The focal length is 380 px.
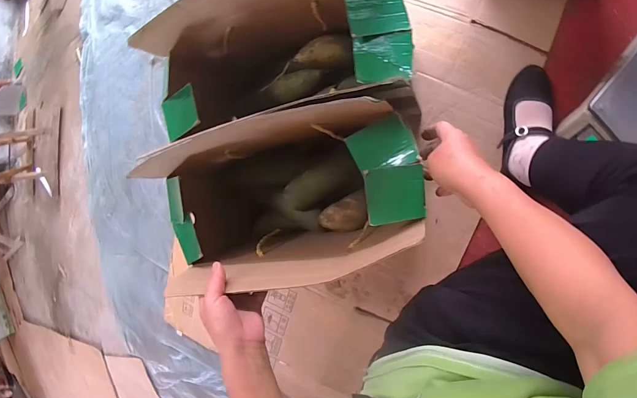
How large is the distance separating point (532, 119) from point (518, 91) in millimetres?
71

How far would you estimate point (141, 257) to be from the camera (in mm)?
930

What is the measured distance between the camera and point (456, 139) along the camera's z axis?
0.377m

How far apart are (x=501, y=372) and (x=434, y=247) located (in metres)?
0.410

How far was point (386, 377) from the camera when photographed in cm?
37.0

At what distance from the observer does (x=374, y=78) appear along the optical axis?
1.411 ft

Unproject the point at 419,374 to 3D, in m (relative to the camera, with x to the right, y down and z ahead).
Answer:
(0.094, 0.169, 0.324)

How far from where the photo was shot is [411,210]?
0.424 m

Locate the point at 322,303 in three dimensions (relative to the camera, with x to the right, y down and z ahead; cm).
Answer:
(0.6, 21.7, 76.7)

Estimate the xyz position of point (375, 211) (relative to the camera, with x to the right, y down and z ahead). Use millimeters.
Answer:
(64, 14, 420)

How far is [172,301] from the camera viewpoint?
0.926 m

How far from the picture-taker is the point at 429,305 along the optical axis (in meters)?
0.381

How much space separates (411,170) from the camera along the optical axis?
1.376 ft

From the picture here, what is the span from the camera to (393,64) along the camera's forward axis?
0.418m
